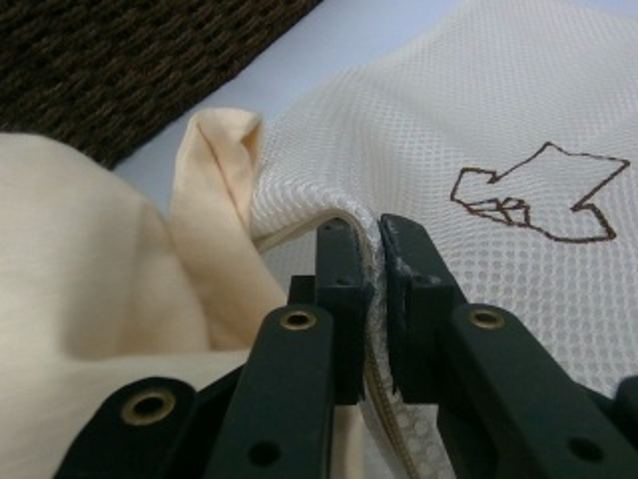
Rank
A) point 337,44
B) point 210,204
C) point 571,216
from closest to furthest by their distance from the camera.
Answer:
1. point 210,204
2. point 571,216
3. point 337,44

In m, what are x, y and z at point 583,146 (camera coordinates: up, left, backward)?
(0.044, -0.125, -0.198)

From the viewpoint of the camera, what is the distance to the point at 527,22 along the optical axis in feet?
0.796

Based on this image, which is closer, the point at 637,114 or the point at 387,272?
the point at 387,272

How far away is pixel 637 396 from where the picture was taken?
0.179 feet

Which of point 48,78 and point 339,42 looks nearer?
point 48,78

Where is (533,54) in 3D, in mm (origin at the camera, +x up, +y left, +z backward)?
(101, -117, -230)

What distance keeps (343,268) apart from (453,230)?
0.108 m

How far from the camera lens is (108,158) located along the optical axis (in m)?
0.314

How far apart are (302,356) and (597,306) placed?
0.139 m

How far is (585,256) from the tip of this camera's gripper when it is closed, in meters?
0.105

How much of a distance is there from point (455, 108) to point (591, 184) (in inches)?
2.90

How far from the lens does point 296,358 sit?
0.208ft

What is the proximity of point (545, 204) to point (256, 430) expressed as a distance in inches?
6.76

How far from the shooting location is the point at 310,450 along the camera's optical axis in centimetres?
4.8

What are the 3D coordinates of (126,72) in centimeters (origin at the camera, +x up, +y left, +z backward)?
(11.1, 12.7, -29.4)

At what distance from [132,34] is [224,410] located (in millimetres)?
290

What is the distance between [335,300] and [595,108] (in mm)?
200

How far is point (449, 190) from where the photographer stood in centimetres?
18.9

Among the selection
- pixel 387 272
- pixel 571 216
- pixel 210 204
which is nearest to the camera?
pixel 387 272

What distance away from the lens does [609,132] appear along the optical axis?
0.650 ft

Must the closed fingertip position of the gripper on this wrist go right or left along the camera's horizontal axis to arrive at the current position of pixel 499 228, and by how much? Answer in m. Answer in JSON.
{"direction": "right", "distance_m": 0.060}

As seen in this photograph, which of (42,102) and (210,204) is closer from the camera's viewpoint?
(210,204)

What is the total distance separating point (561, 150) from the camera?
198 millimetres

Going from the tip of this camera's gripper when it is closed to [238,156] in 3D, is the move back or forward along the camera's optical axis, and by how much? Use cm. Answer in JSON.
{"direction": "forward", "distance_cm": 3.0}

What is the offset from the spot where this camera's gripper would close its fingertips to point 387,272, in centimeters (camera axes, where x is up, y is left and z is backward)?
(-0.1, 0.0, 2.0)

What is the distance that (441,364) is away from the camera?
0.077 metres
